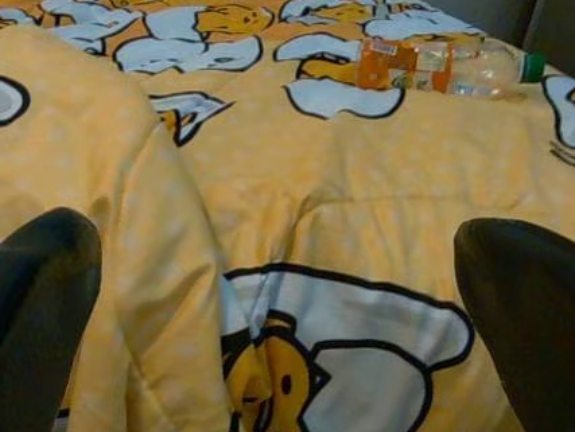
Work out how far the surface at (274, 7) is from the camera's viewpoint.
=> 84.1 cm
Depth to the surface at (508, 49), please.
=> 74.8 cm
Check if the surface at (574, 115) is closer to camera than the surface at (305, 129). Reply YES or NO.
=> NO
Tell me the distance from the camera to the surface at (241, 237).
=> 34.9 cm
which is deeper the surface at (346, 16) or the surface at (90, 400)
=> the surface at (346, 16)
